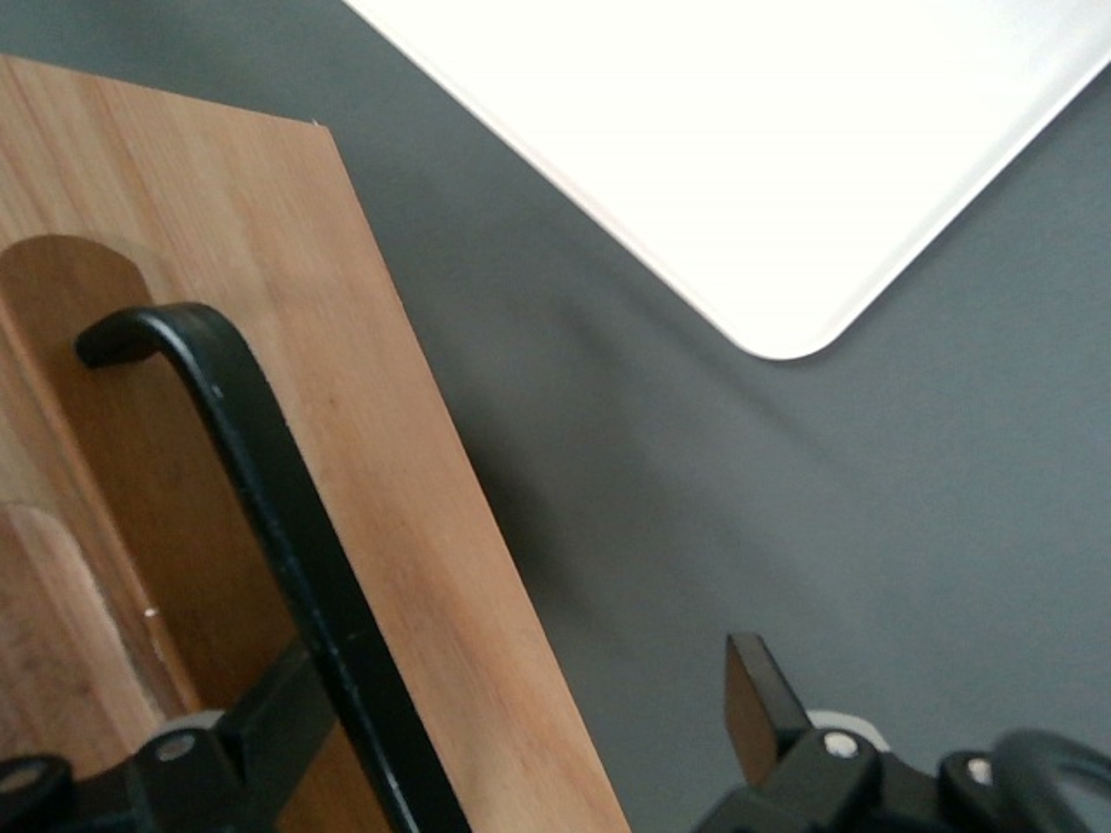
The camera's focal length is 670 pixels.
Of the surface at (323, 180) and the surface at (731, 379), the surface at (323, 180) is higher.
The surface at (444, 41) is 0 mm above the work surface.
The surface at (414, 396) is 176 mm above the work surface.
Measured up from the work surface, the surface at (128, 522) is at 281 mm.
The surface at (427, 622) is 216 mm above the work surface.
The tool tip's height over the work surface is 237 mm.
